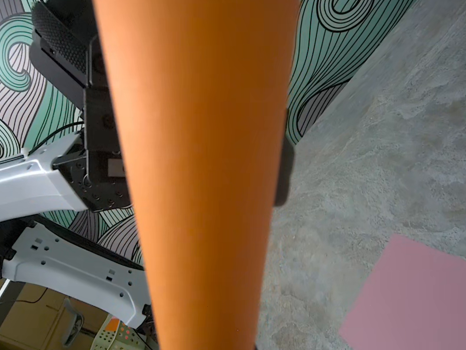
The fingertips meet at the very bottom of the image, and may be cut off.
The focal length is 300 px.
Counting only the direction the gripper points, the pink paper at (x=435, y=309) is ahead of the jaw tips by 12.1 centimetres.
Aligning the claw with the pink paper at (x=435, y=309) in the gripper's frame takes 20.0 centimetres to the right and 11.9 centimetres down.
